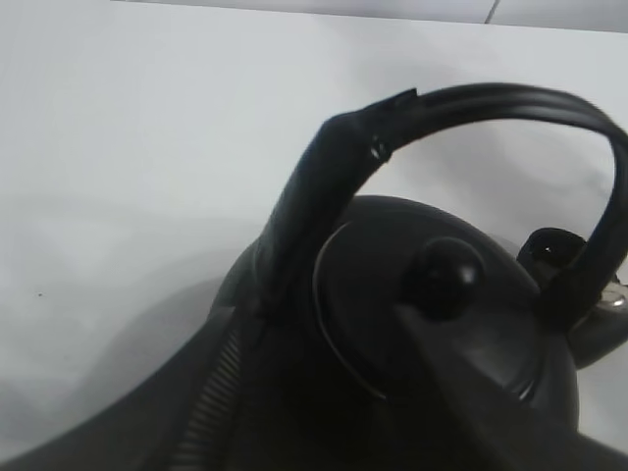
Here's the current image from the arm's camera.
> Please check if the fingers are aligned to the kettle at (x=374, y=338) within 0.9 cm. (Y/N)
N
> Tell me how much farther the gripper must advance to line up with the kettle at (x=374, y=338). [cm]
roughly 1.6 cm
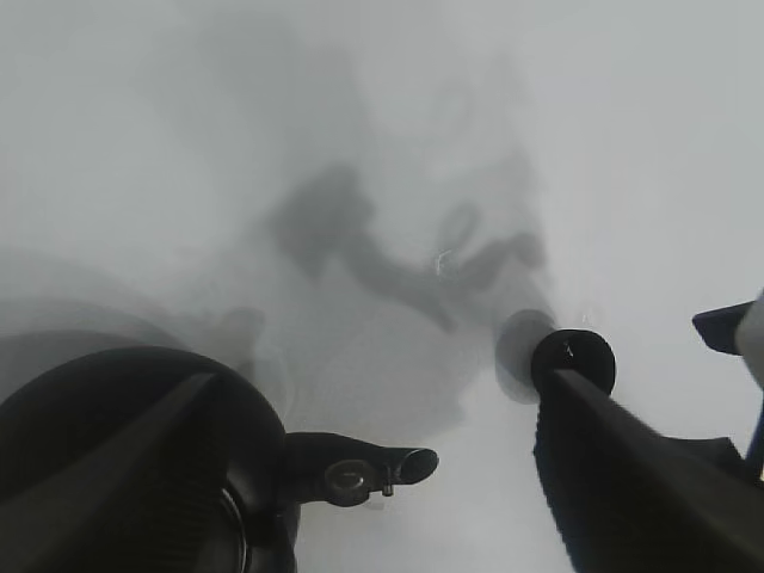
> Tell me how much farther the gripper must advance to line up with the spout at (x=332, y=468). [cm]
roughly 11.0 cm
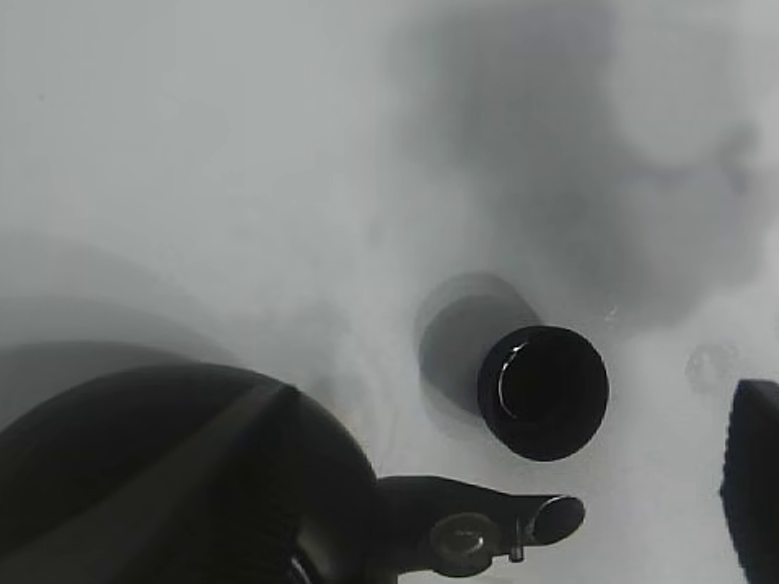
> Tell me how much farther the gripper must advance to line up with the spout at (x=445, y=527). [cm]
roughly 10.9 cm
